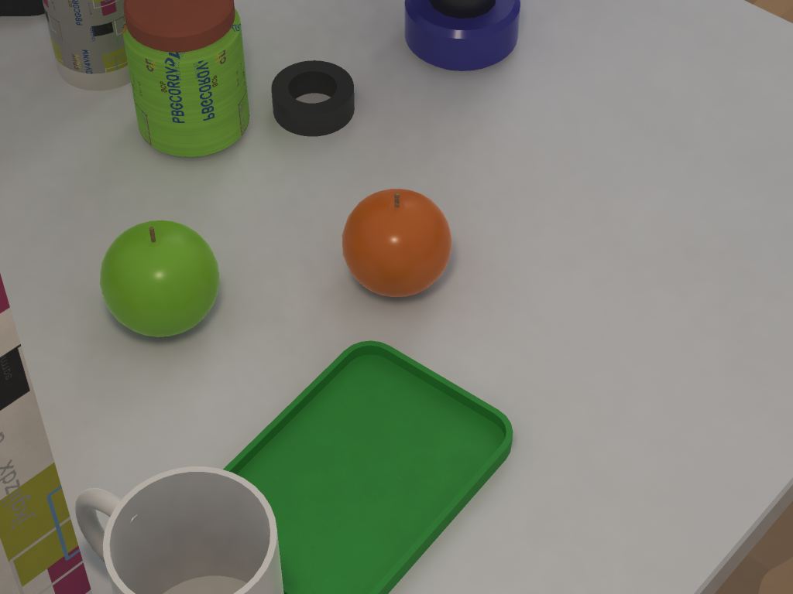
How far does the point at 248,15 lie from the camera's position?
3.548ft

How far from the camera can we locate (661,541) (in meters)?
0.79

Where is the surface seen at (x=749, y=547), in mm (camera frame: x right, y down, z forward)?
(188, 134, 814)

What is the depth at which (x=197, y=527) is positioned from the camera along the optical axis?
0.74 metres

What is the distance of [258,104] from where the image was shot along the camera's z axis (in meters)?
1.02

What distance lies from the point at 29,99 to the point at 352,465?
0.37 meters

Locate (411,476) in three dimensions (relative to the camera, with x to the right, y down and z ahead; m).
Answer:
(0.008, 0.096, 0.816)

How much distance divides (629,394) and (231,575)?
0.24 meters

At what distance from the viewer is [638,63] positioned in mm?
1046

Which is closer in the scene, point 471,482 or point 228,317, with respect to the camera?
point 471,482

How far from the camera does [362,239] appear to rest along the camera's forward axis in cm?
86.8

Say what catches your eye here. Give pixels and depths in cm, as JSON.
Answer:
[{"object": "mug", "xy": [185, 534], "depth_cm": 74.3}, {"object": "jar", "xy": [187, 73], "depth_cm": 92.5}]

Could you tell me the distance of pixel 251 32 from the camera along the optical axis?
1.07 metres

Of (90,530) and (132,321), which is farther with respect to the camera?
(132,321)

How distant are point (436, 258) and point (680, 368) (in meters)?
0.15

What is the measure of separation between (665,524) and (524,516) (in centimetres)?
7.4

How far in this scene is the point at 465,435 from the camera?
2.735 ft

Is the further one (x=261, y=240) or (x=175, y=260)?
(x=261, y=240)
